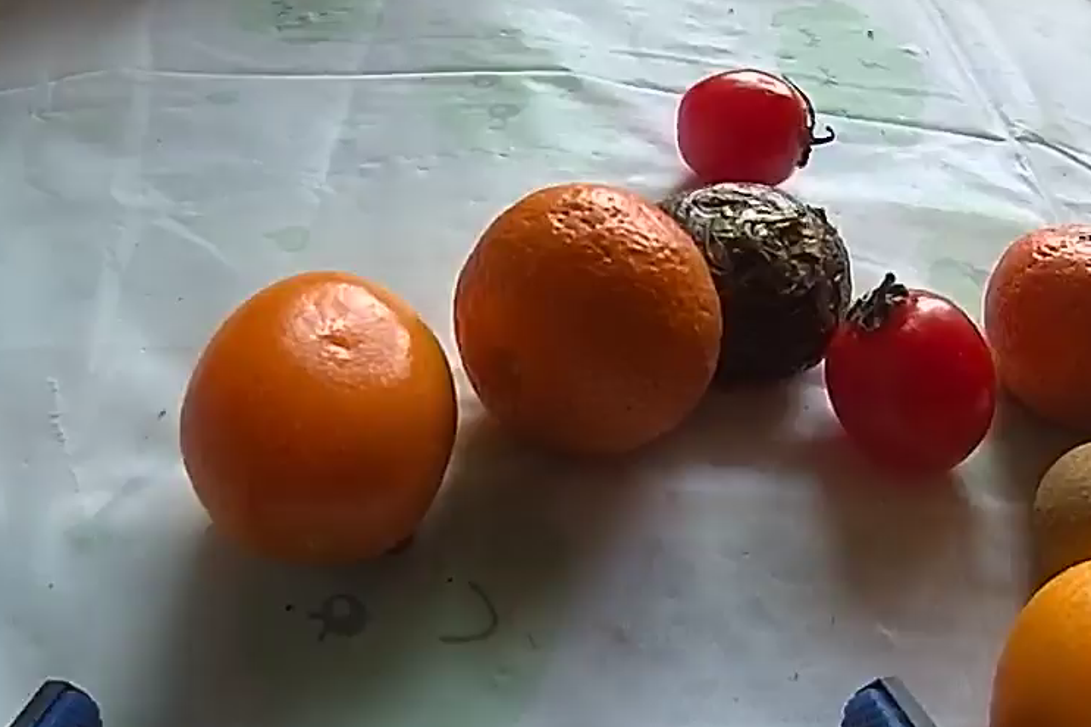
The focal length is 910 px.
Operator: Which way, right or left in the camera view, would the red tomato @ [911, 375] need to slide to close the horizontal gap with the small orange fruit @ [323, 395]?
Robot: left
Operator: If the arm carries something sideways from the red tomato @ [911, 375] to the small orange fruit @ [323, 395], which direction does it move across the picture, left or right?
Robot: left
